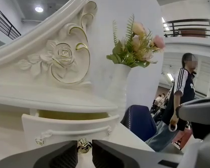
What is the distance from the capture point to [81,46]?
225mm

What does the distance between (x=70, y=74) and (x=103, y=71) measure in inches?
5.56

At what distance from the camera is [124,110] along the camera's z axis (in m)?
0.243

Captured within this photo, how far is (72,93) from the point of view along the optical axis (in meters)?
0.188

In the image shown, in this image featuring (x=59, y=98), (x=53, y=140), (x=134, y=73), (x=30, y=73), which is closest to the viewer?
(x=53, y=140)

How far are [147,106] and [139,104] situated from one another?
6.74 inches

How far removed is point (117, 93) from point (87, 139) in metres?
0.162

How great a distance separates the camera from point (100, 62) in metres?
0.304

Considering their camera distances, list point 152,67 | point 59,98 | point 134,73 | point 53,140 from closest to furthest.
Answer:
point 53,140
point 59,98
point 134,73
point 152,67

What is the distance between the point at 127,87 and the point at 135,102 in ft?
0.498

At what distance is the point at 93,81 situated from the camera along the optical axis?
292 millimetres

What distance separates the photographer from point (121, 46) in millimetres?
219

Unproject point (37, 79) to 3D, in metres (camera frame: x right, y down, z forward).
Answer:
(-0.184, -0.023, 0.164)

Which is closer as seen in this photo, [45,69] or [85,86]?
[45,69]

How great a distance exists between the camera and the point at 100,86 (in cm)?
31.8

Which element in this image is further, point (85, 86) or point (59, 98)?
point (85, 86)

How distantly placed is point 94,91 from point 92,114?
161 millimetres

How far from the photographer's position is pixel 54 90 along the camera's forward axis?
173 mm

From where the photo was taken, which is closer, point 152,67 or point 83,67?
point 83,67

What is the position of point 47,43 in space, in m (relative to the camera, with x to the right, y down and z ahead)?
(-0.149, -0.123, 0.169)

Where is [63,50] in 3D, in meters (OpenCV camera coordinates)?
(-0.106, -0.095, 0.184)

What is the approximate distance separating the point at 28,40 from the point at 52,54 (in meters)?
0.078

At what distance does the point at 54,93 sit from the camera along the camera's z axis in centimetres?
13.9
